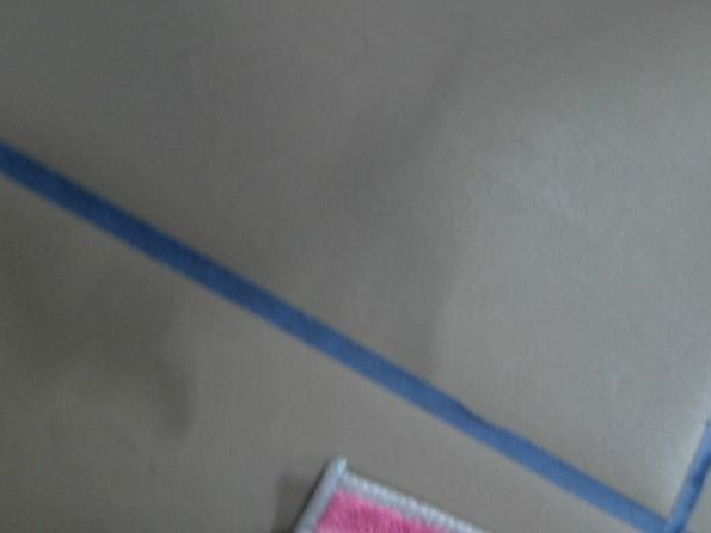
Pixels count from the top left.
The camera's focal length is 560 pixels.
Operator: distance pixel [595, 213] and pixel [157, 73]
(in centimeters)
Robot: 18
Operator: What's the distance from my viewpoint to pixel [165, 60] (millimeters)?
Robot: 201
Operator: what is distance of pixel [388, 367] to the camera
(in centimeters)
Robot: 21
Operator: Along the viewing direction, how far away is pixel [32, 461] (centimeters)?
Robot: 19
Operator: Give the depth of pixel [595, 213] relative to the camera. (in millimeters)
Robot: 238
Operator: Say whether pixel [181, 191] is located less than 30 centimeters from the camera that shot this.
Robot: yep
